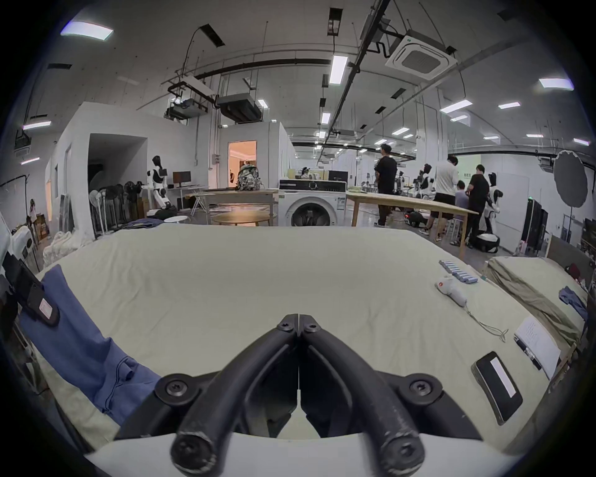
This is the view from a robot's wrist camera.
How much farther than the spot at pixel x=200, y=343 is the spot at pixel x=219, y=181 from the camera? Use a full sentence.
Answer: With the spot at pixel x=200, y=343 set to zero depth, the spot at pixel x=219, y=181 sits at 19.4 feet.
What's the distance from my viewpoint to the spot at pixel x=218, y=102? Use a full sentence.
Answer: The spot at pixel x=218, y=102 lies at roughly 13.1 feet from the camera.
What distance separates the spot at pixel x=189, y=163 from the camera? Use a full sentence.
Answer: Measured from the camera, the spot at pixel x=189, y=163 is 16.9 feet away.
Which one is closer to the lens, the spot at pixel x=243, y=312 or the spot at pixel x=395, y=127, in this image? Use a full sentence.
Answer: In the comparison between the spot at pixel x=243, y=312 and the spot at pixel x=395, y=127, the closer to the camera is the spot at pixel x=243, y=312.
